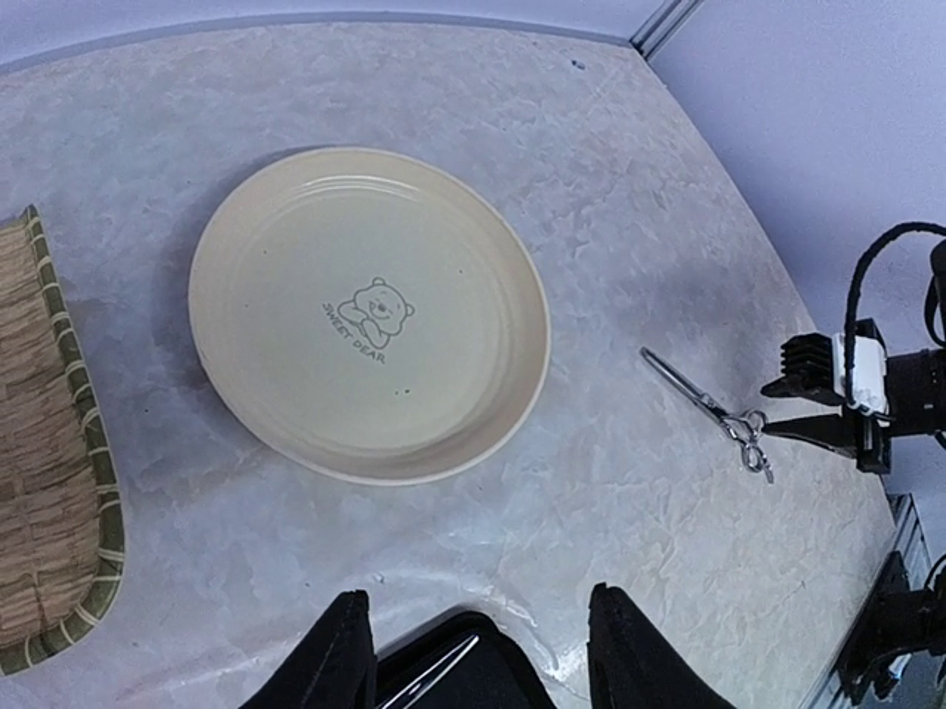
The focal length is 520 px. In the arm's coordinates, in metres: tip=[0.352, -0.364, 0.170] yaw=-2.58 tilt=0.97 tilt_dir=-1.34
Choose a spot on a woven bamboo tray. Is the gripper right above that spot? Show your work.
Woven bamboo tray: at (61, 508)
Spot straight below the gripper: (336, 593)
Error right in the image ~ -0.133 m
Error up in the image ~ 0.021 m
Image right, in the arm's axes = (cos(yaw), sin(yaw)) = (cos(-2.58), sin(-2.58)) = (-0.846, -0.533)
Image up, in the arm's axes = (-sin(yaw), cos(yaw)) = (0.533, -0.846)
Move = error right * image right + error up * image up = -0.133 * (-0.846, -0.533) + 0.021 * (0.533, -0.846) = (0.124, 0.053) m
Goal = tip + move = (0.352, -0.364) + (0.124, 0.053) = (0.476, -0.311) m
Distance to move = sqrt(0.124**2 + 0.053**2) = 0.135 m
Lined up (within 0.02 m)? 0.135 >= 0.02, so no
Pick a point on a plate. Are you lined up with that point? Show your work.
Plate: at (370, 309)
Spot straight below the gripper: (336, 593)
Error right in the image ~ 0.008 m
Error up in the image ~ 0.151 m
Image right, in the arm's axes = (cos(yaw), sin(yaw)) = (cos(-2.58), sin(-2.58)) = (-0.846, -0.533)
Image up, in the arm's axes = (-sin(yaw), cos(yaw)) = (0.533, -0.846)
Move = error right * image right + error up * image up = 0.008 * (-0.846, -0.533) + 0.151 * (0.533, -0.846) = (0.074, -0.132) m
Goal = tip + move = (0.352, -0.364) + (0.074, -0.132) = (0.426, -0.496) m
Distance to move = sqrt(0.074**2 + (-0.132)**2) = 0.151 m
Lined up (within 0.02 m)? 0.151 >= 0.02, so no
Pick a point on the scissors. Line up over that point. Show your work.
Scissors: at (744, 427)
Spot straight below the gripper: (336, 593)
Error right in the image ~ 0.320 m
Error up in the image ~ 0.114 m
Image right, in the arm's axes = (cos(yaw), sin(yaw)) = (cos(-2.58), sin(-2.58)) = (-0.846, -0.533)
Image up, in the arm's axes = (-sin(yaw), cos(yaw)) = (0.533, -0.846)
Move = error right * image right + error up * image up = 0.320 * (-0.846, -0.533) + 0.114 * (0.533, -0.846) = (-0.210, -0.267) m
Goal = tip + move = (0.352, -0.364) + (-0.210, -0.267) = (0.142, -0.631) m
Distance to move = sqrt((-0.210)**2 + (-0.267)**2) = 0.340 m
Lined up to begin with (within 0.02 m)? 0.340 >= 0.02, so no
